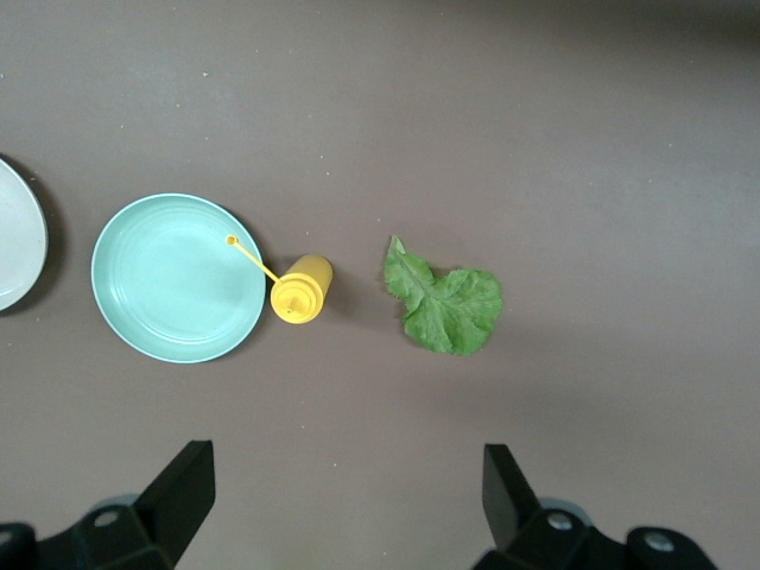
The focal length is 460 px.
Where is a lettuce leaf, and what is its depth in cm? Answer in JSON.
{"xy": [455, 308], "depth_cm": 55.7}
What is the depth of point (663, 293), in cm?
57.4
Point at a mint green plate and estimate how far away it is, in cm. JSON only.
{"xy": [178, 291], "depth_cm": 54.8}
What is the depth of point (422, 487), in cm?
61.4
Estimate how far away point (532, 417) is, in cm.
59.9
